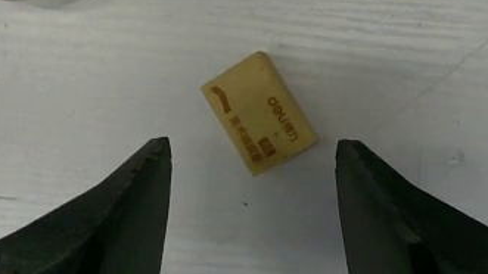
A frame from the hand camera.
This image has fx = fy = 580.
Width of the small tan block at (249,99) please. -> 0.9 in.
